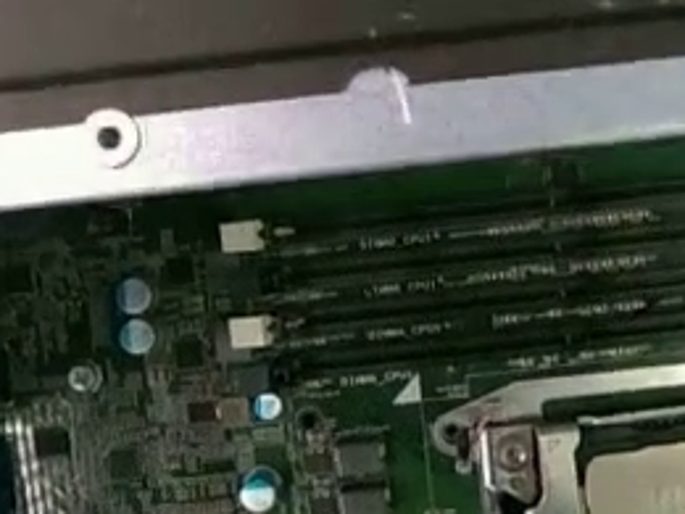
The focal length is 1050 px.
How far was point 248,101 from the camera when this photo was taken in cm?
8.9

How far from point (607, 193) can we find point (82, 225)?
0.12 meters

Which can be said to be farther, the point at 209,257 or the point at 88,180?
the point at 209,257

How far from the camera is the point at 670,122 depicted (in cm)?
8.7

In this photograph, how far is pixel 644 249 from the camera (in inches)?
9.29

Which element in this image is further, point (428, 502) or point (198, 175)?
point (428, 502)

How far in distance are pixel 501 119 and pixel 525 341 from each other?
0.507 ft

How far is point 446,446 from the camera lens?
0.788 ft

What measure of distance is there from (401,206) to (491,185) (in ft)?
0.07

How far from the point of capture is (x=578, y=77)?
8.7 cm

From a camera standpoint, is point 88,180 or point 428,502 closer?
point 88,180

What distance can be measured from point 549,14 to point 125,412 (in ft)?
0.59

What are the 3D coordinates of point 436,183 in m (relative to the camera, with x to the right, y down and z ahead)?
(0.022, -0.017, 0.239)

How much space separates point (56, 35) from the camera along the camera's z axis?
88mm

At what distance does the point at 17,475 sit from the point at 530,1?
0.643ft

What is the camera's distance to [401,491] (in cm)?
24.1

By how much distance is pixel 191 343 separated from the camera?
24.1 centimetres

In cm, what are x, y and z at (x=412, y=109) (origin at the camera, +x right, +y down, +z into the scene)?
(0.6, -1.3, 8.8)

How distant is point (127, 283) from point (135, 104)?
15.1 cm

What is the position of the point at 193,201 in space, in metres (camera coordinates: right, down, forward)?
(-0.034, -0.013, 0.242)

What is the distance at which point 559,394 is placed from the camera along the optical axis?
0.24 m
